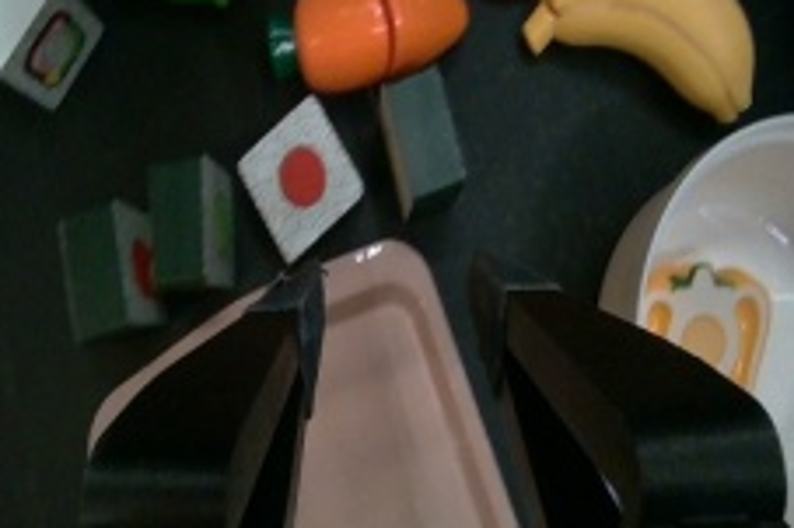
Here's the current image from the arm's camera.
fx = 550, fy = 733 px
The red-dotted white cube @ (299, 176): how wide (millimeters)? 38mm
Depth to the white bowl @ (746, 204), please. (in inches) 8.7in
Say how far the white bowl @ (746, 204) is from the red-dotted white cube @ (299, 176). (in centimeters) 18.1cm
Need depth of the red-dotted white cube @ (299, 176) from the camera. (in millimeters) 217mm
